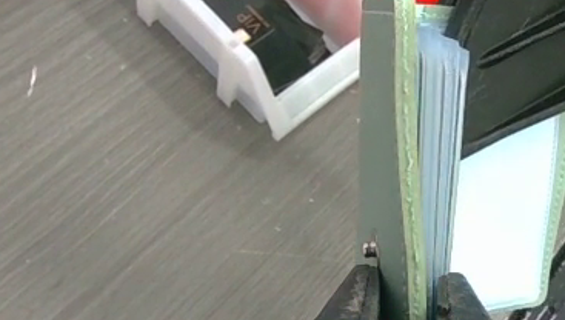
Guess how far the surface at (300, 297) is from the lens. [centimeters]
~47.4 centimeters
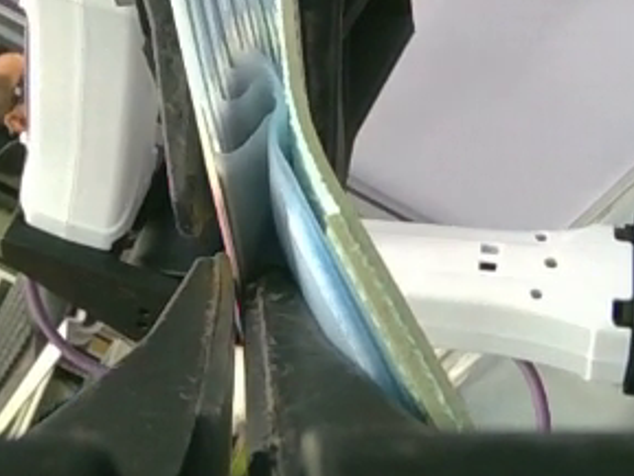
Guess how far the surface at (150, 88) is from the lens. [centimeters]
~42.4 centimeters
